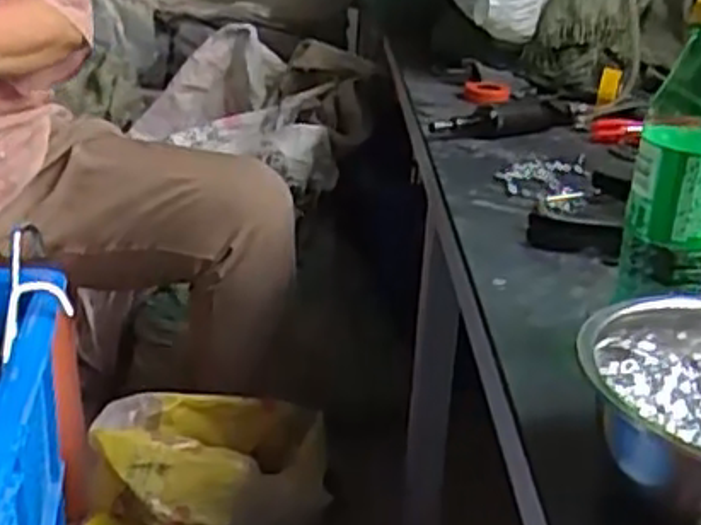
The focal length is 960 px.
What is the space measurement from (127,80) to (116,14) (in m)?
0.805

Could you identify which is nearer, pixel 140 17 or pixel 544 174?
pixel 544 174

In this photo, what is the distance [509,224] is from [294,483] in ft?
1.504

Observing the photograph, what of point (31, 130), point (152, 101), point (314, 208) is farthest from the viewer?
point (152, 101)

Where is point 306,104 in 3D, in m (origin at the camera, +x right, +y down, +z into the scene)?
(-0.072, -0.259, 1.577)

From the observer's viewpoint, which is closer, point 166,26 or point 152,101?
point 152,101

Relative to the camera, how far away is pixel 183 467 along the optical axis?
3.530 feet

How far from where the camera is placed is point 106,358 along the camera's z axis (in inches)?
63.47

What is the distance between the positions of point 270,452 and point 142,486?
17.4cm

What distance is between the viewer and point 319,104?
1581 millimetres

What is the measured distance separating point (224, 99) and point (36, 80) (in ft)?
1.860

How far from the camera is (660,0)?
1186 millimetres

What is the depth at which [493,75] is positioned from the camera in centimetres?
127.2

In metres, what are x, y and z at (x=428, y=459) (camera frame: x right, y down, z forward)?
(0.099, 0.246, 1.207)

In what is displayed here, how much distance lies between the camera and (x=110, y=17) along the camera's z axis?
8.294 ft

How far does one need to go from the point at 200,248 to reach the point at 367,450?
0.344m

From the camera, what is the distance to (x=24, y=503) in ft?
2.487

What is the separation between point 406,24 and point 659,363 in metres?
1.073

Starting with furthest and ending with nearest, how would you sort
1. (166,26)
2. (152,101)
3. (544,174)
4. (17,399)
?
(166,26) > (152,101) > (544,174) > (17,399)

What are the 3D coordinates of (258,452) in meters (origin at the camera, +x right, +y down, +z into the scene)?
(-0.109, 0.227, 1.170)

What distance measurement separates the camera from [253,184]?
3.793 ft

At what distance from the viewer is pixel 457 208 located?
869mm

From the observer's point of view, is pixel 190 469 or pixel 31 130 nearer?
pixel 190 469
